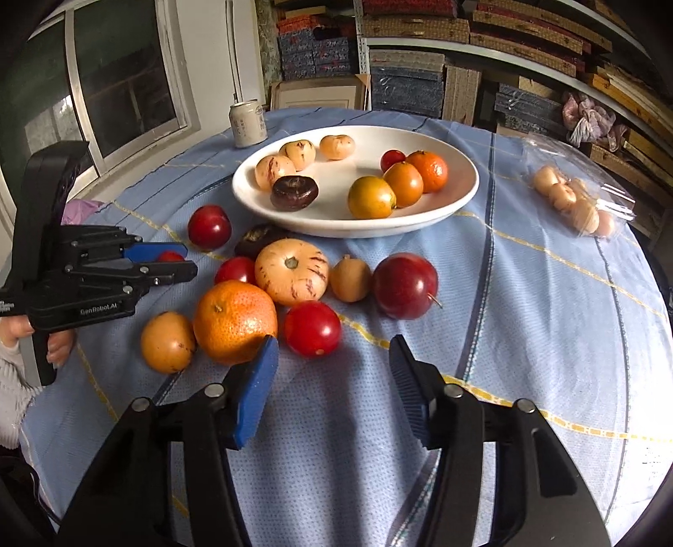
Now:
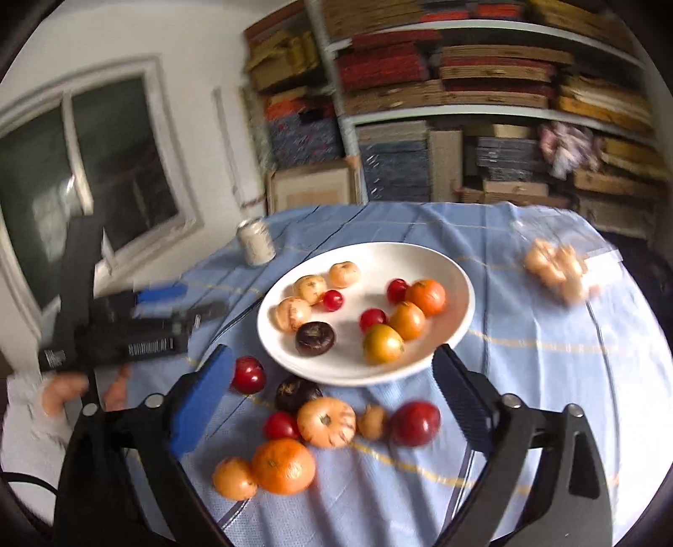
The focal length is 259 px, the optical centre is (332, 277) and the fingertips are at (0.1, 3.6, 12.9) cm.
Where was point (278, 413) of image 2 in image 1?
[235, 259]
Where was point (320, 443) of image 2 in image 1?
[280, 292]
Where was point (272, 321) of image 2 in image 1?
[250, 178]
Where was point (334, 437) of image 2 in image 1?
[298, 285]
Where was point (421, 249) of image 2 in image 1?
[425, 137]
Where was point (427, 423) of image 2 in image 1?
[421, 281]
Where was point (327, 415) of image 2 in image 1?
[293, 257]
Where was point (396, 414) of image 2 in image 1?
[380, 267]
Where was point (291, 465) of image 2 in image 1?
[242, 312]
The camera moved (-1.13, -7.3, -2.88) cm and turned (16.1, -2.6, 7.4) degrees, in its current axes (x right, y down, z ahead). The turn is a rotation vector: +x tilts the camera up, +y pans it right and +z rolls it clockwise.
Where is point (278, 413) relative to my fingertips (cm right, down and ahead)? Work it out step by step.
In image 1: (235, 259)
Lens distortion: too large to triangulate
Estimated depth ≈ 19.4 cm
Right of the camera ≈ -4.6 cm
Down from the camera ≈ 11.5 cm
Offset = (right, down, depth) − fingertips = (-4.6, 11.5, 19.4) − (0.1, 3.6, 12.9) = (-4.7, 7.9, 6.5) cm
Between the fingers? no
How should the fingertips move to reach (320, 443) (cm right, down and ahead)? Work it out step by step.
In image 1: (280, 292)
Lens distortion: too large to triangulate
Estimated depth ≈ 16.6 cm
Right of the camera ≈ -0.9 cm
Down from the camera ≈ 12.5 cm
Offset = (right, down, depth) − fingertips = (-0.9, 12.5, 16.6) − (0.1, 3.6, 12.9) = (-1.0, 8.9, 3.7) cm
Between the fingers? no
